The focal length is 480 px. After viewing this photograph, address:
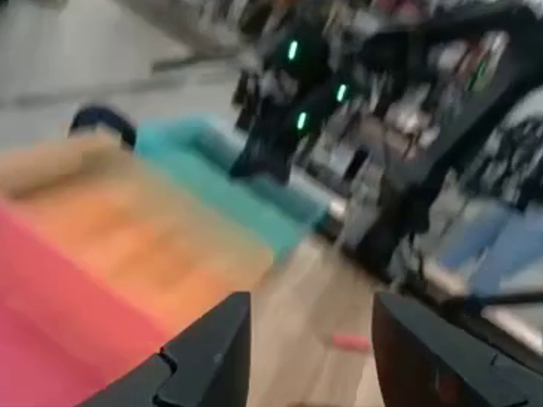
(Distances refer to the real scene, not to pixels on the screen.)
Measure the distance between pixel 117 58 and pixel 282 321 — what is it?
3.402m

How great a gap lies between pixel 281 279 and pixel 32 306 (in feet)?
1.024

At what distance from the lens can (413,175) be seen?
694mm

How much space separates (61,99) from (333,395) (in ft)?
8.552

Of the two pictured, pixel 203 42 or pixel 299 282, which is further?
pixel 203 42

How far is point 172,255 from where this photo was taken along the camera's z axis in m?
0.550

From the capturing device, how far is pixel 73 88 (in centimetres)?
283.0

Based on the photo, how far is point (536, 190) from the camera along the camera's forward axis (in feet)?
2.192

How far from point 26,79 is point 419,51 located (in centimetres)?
256.3

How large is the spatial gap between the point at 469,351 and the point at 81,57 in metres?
3.555

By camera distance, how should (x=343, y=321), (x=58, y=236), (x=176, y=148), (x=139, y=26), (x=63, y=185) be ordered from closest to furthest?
(x=58, y=236), (x=63, y=185), (x=343, y=321), (x=176, y=148), (x=139, y=26)

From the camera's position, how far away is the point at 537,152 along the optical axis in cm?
65.5

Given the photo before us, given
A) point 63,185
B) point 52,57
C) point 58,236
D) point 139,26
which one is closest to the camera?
point 58,236

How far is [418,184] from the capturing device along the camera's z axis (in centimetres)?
69.9

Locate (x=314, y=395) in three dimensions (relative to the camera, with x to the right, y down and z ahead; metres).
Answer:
(0.043, 0.193, 0.474)

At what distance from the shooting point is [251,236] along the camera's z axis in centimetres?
54.7

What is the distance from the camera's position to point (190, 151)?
0.793 metres

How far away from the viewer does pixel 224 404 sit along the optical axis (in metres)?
0.071

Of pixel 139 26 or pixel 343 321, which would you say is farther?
pixel 139 26

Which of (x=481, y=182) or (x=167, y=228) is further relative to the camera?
(x=481, y=182)

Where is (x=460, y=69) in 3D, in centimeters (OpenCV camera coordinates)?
(23.3, -16.5, 60.3)

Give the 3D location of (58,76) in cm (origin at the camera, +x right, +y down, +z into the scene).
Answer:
(-123.5, -73.4, 285.5)

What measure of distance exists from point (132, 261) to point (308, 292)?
23.8 cm
